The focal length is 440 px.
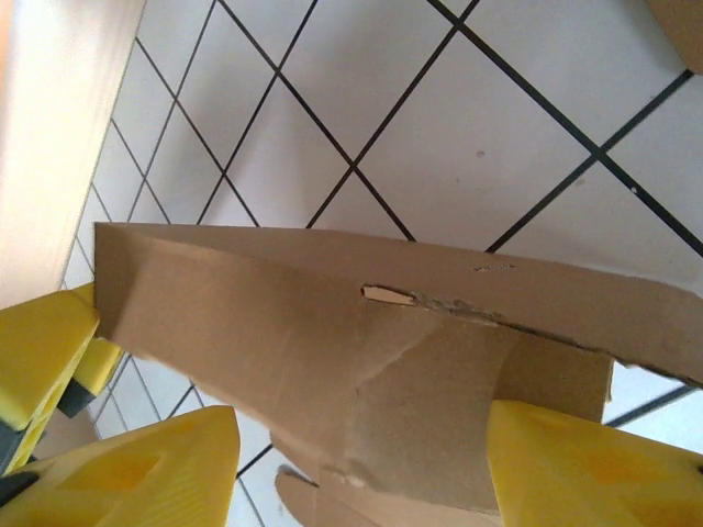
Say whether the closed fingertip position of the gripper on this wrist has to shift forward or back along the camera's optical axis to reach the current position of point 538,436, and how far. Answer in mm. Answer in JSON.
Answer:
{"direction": "back", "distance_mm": 20}

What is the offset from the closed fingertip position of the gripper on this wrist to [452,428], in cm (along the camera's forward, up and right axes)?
(0.5, -0.2, 2.1)

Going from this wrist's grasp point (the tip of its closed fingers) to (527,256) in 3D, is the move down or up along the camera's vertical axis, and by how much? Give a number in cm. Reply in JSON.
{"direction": "up", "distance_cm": 4.0}

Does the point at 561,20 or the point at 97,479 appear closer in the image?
the point at 97,479

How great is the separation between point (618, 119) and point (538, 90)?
0.039 m

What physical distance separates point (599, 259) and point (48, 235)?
2.108 ft

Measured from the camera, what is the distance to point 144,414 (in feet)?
1.737

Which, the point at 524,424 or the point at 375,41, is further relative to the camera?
the point at 375,41

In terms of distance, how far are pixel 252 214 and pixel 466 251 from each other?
19.3 centimetres

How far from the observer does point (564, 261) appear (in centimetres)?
20.8

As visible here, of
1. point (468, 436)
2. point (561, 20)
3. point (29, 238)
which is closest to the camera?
point (468, 436)

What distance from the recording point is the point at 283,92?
314 mm

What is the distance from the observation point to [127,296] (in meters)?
0.156

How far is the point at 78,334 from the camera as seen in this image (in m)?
0.135

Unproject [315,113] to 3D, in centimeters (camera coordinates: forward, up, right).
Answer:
(29.6, 10.6, -2.4)

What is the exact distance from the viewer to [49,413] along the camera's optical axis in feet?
0.439

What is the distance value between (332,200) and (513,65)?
0.136 metres

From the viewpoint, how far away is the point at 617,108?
0.615 ft

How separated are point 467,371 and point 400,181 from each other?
18.1 centimetres

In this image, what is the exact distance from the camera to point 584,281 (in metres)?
0.169

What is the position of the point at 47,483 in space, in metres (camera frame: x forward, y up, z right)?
(0.063, -0.031, -0.044)

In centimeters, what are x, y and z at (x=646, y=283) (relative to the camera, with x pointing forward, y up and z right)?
(18.1, -0.7, 12.4)

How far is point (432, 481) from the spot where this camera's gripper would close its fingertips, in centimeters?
2.4

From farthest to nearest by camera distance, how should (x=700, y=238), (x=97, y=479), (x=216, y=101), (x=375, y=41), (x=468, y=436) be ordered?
1. (x=216, y=101)
2. (x=375, y=41)
3. (x=700, y=238)
4. (x=468, y=436)
5. (x=97, y=479)

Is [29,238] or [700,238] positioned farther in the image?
[29,238]

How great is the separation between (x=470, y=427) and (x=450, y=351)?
17mm

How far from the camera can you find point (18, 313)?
125mm
